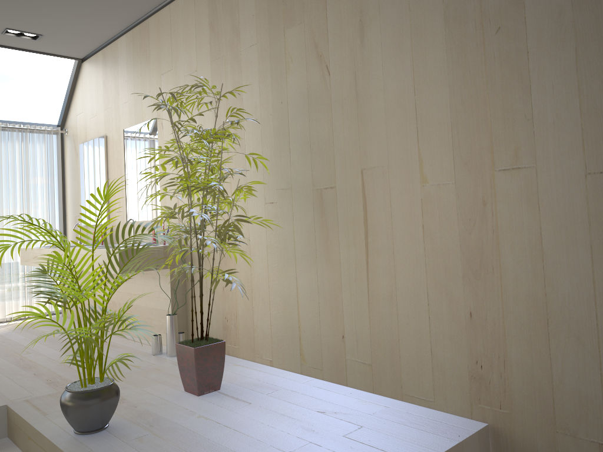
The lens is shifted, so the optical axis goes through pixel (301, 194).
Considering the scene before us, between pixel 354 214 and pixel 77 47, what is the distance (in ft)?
12.6

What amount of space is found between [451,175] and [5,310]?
496 centimetres

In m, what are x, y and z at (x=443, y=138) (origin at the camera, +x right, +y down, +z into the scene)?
(0.65, -0.26, 2.40)

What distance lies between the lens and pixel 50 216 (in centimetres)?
579

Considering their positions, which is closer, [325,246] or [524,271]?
[524,271]

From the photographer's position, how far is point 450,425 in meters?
2.24

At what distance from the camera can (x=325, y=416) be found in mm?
2412

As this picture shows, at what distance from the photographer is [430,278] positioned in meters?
2.45

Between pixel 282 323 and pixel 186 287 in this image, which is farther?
pixel 186 287

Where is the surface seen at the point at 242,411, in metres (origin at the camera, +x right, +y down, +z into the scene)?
(-0.29, 1.06, 2.54)

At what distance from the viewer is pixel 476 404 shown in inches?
89.9

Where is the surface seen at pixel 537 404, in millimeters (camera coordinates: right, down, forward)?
(946, 840, 2090)

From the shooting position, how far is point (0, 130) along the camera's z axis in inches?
215

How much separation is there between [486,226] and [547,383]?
662 millimetres

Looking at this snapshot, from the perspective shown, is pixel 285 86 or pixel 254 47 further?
pixel 254 47

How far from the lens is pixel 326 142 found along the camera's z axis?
2943mm

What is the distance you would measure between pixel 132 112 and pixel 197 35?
118 centimetres

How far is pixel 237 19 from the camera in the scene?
11.6ft

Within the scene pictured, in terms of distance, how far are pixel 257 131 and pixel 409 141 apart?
119cm

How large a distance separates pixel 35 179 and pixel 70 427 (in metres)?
3.91

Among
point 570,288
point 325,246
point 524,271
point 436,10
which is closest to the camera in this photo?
point 570,288

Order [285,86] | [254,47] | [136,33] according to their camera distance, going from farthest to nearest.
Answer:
[136,33], [254,47], [285,86]

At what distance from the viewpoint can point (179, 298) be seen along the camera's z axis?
401cm
